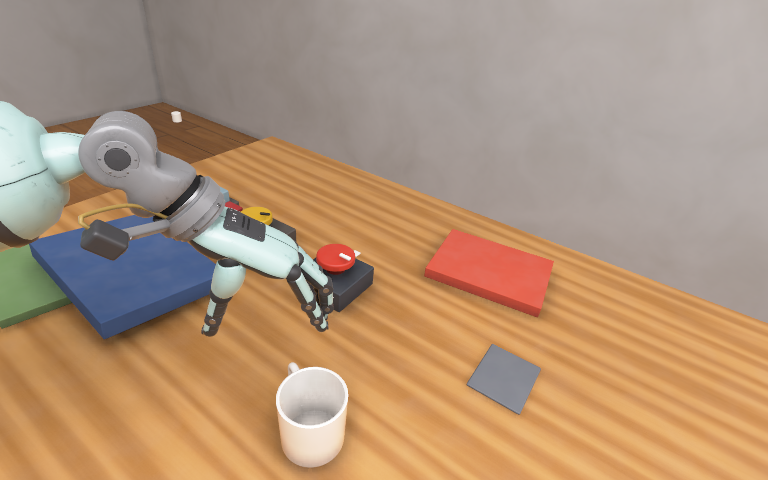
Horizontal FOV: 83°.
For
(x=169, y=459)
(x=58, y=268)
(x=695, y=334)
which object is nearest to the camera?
(x=169, y=459)

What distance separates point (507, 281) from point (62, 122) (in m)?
3.728

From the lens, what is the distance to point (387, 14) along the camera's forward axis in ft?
7.586

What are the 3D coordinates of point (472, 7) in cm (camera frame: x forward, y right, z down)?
(205.6, 42.2, -110.9)

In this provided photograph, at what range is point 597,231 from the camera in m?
2.179

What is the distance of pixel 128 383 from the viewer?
0.645 metres

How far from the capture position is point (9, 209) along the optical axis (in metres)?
0.298

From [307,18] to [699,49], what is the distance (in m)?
2.022

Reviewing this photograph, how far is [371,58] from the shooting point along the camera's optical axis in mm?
2482

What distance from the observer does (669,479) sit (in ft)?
1.944

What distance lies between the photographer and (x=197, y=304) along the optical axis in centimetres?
79.2

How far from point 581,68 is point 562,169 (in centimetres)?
47.2

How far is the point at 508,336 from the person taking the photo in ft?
2.597

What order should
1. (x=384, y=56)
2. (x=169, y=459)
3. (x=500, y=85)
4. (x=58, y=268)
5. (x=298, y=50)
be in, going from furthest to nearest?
(x=298, y=50) → (x=384, y=56) → (x=500, y=85) → (x=58, y=268) → (x=169, y=459)

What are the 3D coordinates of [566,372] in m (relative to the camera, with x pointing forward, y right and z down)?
(0.733, 0.310, 0.225)

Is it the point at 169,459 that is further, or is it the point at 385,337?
the point at 385,337

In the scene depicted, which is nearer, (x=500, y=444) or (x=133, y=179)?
(x=133, y=179)

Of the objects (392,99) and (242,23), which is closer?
(392,99)

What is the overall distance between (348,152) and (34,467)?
2.513m

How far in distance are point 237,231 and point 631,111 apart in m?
1.987

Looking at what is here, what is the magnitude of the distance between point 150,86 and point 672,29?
12.391 feet

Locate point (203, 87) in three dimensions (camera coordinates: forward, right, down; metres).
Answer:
(3.453, -1.445, -1.221)

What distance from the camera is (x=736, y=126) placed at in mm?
1696
